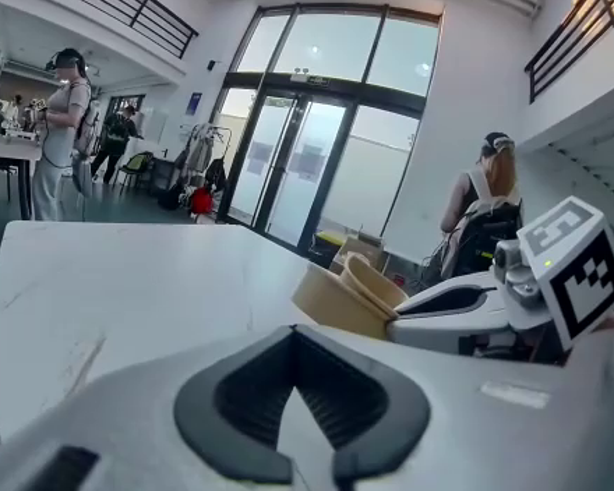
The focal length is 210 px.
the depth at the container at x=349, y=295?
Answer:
20.4 centimetres.
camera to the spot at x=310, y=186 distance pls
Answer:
305.0 centimetres.
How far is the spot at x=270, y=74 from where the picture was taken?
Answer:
296.2 centimetres.
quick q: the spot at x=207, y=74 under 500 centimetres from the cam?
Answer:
Yes.
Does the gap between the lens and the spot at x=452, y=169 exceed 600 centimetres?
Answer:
No.
